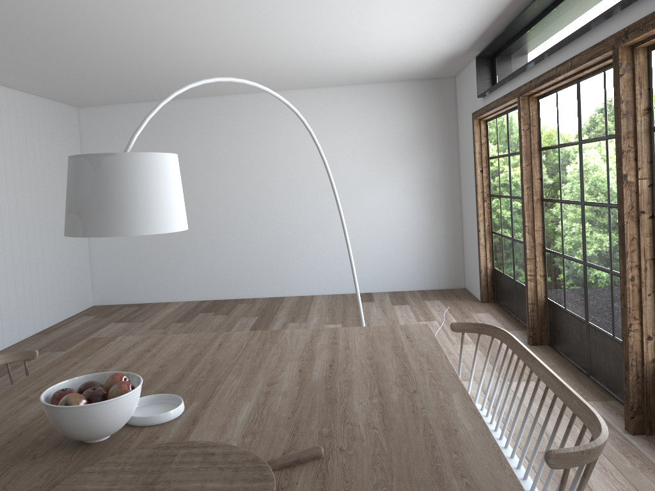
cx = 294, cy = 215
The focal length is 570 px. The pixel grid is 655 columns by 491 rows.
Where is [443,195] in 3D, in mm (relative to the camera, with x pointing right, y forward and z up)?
(2003, 7616, 260)

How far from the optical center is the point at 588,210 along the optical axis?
155 inches

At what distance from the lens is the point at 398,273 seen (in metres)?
7.73

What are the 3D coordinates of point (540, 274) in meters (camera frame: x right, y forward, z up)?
(2.13, 4.90, -0.51)

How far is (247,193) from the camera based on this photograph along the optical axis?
25.8 feet

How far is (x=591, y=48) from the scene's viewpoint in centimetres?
341

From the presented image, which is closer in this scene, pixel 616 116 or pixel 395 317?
pixel 616 116

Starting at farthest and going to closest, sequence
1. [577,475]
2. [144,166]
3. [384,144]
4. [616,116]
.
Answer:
[384,144]
[616,116]
[144,166]
[577,475]

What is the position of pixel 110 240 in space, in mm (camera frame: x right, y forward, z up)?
(-2627, 8076, -355)

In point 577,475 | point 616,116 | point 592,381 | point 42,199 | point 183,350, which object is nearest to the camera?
point 577,475

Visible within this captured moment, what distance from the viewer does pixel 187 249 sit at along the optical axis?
7983 millimetres

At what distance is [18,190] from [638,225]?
6.06 metres

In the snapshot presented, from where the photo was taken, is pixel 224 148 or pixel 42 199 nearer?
pixel 42 199

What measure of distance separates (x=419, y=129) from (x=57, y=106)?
15.8 ft

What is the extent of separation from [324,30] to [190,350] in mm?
3150

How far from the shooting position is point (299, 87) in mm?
7610

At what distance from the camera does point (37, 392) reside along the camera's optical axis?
7.61ft

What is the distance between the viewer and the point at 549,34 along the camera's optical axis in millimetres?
4436

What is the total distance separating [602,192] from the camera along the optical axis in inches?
146

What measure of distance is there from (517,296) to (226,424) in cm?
464

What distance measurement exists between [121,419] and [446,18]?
415cm

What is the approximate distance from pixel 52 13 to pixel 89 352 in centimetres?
247

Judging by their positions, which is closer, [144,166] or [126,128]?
[144,166]
